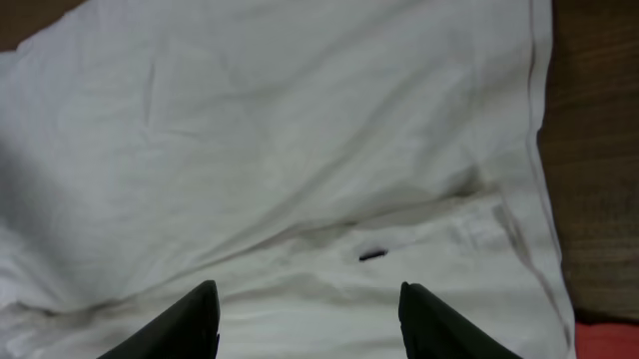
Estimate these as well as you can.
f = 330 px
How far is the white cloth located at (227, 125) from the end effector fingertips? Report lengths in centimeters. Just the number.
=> 16.4
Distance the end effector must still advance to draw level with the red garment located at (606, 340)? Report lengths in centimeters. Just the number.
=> 5.6
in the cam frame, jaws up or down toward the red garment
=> down
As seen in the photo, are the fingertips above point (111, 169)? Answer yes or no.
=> No
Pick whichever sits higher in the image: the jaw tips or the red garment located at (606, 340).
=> The jaw tips
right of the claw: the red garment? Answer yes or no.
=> Yes
